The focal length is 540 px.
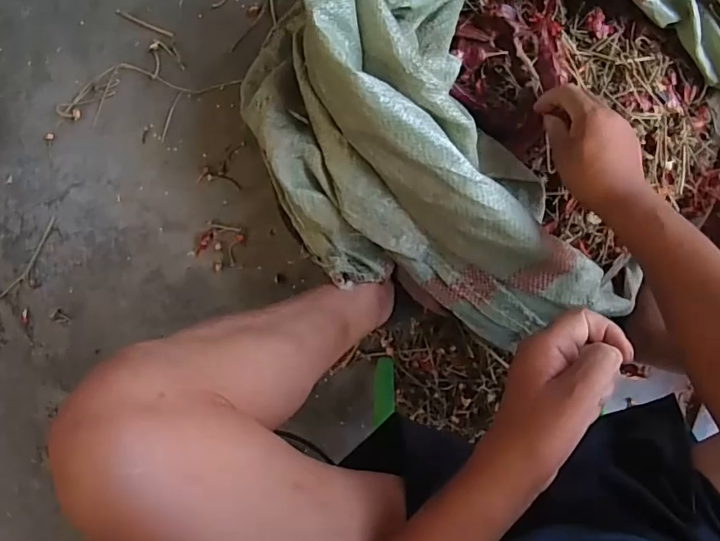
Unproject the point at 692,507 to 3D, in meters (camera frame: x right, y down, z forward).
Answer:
(0.286, 0.200, 0.365)

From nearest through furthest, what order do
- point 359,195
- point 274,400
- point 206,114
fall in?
point 274,400
point 359,195
point 206,114

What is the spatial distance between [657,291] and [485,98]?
30.2 centimetres

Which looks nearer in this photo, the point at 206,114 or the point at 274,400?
the point at 274,400

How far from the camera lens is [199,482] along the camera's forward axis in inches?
11.39

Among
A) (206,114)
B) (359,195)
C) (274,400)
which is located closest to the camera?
(274,400)

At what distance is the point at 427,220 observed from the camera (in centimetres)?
50.3

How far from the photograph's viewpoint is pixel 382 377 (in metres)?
0.740

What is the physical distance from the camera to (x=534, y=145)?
559mm

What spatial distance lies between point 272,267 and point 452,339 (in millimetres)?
267

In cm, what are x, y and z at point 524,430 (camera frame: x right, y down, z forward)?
(9.6, 9.4, 29.5)

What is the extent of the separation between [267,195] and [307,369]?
0.304 m

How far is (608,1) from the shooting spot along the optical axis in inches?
22.47

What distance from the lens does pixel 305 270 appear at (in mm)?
729

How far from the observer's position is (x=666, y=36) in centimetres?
57.5

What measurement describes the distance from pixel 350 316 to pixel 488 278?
0.482 ft

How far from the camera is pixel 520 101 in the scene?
53.1 centimetres

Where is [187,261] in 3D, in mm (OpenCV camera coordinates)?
(-238, -17, 715)

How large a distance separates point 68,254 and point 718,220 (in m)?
0.966

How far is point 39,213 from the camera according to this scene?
69.0 cm

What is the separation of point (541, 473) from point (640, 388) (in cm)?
61.3

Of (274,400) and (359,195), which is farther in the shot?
(359,195)
